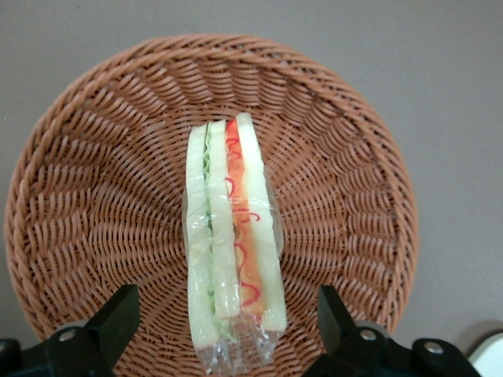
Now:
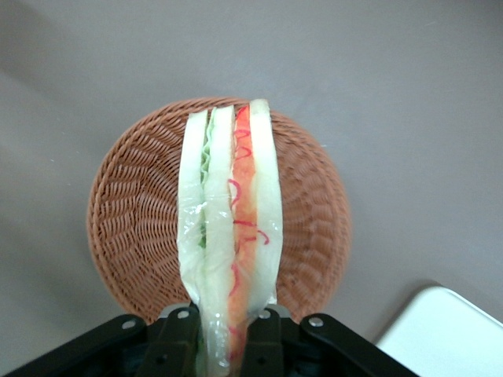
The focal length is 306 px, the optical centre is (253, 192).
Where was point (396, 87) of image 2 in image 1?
[475, 52]
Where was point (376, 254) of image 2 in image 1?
[430, 283]
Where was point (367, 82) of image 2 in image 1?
[436, 43]
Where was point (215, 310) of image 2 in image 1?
moved
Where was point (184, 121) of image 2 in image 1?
[172, 73]
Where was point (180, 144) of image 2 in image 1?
[163, 114]
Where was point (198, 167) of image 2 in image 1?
moved
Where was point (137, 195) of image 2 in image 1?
[93, 187]
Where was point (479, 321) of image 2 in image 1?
out of view
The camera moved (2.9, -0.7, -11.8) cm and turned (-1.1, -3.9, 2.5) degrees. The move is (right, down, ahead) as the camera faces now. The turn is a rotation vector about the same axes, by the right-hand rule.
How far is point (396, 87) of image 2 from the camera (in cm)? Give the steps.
In image 1: (475, 52)
Lens distortion: small
With the camera's turn undone = (475, 52) rotated by (1.1, 3.9, -2.5) degrees = (504, 26)
Disparity in x = 504 - 396 = 108 px
Pixels from centre = 504 - 253 = 251 px
Depth = (focal length × move right - pixels from centre × move ahead) / disparity = (306 × 2.9 - 251 × (-11.8)) / 108 = (887.4 - (-2961.8)) / 108 = 3849.2 / 108 = 35.6 cm
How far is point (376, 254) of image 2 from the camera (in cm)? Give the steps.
In image 1: (430, 283)
Lens distortion: small
With the camera's turn undone = (430, 283) rotated by (1.1, 3.9, -2.5) degrees = (462, 272)
Disparity in x = 462 - 376 = 86 px
Pixels from centre = 462 - 253 = 209 px
Depth = (focal length × move right - pixels from centre × move ahead) / disparity = (306 × 2.9 - 209 × (-11.8)) / 86 = (887.4 - (-2466.2)) / 86 = 3353.6 / 86 = 39.0 cm
